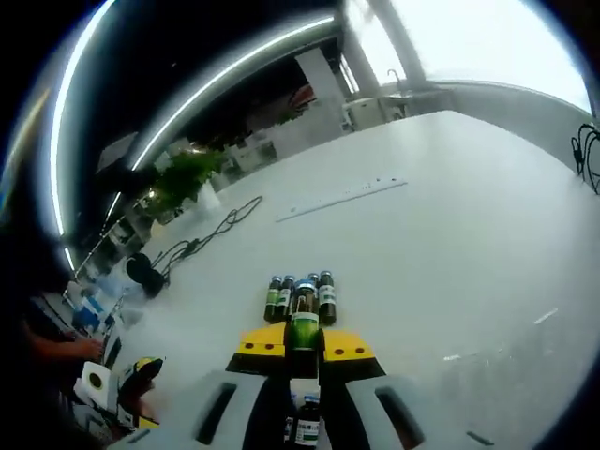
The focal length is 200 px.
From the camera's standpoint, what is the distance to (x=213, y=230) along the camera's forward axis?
0.615m

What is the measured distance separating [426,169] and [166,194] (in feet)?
2.860

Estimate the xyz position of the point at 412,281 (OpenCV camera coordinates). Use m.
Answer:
(0.114, 0.057, 0.196)

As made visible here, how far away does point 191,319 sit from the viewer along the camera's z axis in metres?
0.303

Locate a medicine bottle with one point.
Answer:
(304, 330)

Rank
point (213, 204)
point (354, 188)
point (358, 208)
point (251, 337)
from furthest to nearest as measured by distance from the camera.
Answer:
point (213, 204) > point (354, 188) > point (358, 208) > point (251, 337)

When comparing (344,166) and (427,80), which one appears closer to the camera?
(344,166)

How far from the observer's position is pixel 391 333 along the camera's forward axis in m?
0.164

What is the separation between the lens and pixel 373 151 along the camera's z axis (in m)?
0.547

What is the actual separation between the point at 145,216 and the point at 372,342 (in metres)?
6.188

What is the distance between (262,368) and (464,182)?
1.274 ft

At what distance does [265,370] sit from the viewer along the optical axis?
2.44 inches

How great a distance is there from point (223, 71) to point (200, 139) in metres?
2.124

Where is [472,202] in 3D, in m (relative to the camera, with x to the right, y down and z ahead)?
(0.249, -0.043, 0.231)

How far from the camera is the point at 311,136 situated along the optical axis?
1117 mm

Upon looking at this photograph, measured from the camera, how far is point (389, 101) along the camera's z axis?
1807 mm

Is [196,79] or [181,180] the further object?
[196,79]

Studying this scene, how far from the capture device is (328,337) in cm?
8.9
